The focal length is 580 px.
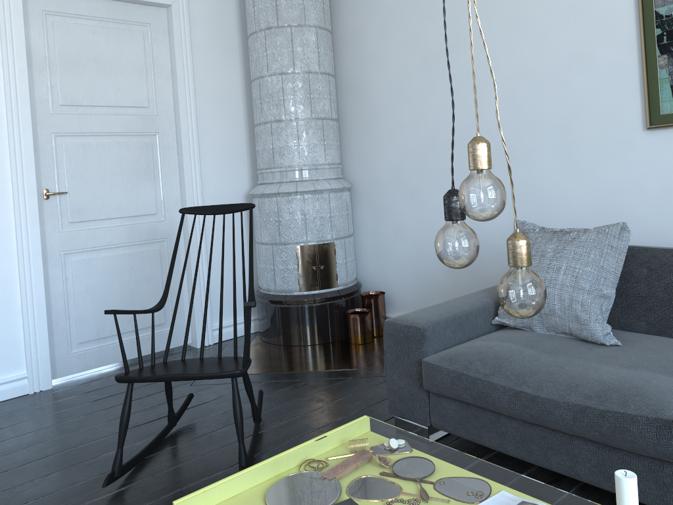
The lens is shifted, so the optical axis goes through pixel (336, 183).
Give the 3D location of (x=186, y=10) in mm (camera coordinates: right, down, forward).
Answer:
(-1040, -1199, 4006)

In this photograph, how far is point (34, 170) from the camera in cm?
334

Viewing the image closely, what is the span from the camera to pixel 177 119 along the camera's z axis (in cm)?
398

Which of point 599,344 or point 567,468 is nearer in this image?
point 567,468

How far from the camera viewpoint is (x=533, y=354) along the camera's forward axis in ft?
7.12

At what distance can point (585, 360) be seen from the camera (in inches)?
81.5

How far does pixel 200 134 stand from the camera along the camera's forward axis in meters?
4.07

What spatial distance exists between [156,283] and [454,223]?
3286mm

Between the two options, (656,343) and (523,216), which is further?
(523,216)

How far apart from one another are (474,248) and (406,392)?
1.62 m

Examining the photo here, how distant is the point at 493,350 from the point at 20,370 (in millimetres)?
2648

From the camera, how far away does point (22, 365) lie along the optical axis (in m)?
3.28

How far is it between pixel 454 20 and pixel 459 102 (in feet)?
1.61

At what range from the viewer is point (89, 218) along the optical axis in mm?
3604

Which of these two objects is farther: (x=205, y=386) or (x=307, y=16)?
(x=307, y=16)

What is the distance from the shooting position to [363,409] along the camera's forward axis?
8.92ft

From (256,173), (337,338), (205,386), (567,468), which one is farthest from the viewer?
(256,173)

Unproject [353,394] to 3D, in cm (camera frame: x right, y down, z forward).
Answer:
(9, 107, 293)

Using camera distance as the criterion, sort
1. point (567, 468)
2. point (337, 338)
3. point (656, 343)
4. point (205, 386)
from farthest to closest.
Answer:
point (337, 338) → point (205, 386) → point (656, 343) → point (567, 468)

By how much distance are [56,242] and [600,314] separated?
2.98m

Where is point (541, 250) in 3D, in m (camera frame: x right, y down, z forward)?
(0.88, 0.29, 2.47)

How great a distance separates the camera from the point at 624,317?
2.39 m

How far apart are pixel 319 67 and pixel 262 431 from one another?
2.37 meters
